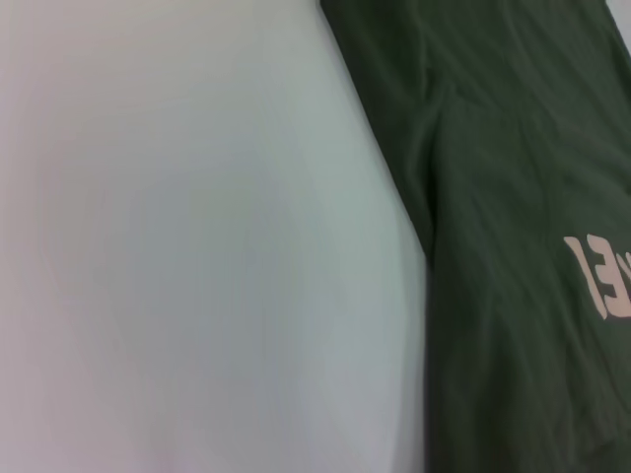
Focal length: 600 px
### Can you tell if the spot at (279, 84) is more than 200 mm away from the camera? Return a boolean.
True

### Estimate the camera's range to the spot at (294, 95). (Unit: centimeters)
Roughly 25.8 cm from the viewpoint.

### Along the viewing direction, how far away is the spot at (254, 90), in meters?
I'd estimate 0.243 m.

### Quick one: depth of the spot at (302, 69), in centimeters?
It's about 27.0 cm away.

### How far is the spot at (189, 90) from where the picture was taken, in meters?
I'd say 0.223 m.

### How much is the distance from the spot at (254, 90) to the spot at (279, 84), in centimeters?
1.5 cm or so.

